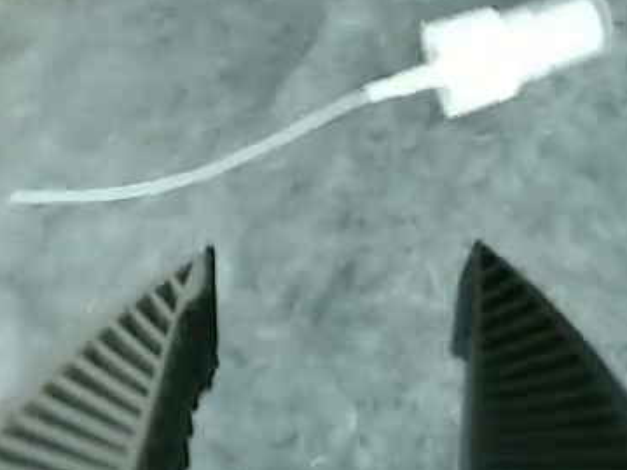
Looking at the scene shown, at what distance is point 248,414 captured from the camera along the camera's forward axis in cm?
20.9

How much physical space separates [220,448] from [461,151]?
0.100 meters

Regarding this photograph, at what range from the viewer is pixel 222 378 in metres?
0.209

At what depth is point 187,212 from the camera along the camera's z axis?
0.204m

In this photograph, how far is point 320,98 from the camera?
0.196 metres

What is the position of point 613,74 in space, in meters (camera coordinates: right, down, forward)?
(0.071, -0.038, 0.186)

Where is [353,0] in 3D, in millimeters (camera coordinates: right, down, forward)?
(10, -58, 192)

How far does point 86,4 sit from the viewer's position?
0.655ft

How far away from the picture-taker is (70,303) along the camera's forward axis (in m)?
0.212

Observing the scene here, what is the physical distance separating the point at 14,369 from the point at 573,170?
156 millimetres

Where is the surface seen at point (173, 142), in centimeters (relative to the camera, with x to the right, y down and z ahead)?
(-3.6, -2.4, 20.2)

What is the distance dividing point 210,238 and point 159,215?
0.015 metres

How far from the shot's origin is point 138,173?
0.205m

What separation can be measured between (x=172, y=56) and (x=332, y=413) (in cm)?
10.1

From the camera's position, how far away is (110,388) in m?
0.099

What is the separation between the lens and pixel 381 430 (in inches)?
8.09

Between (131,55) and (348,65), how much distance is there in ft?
0.185
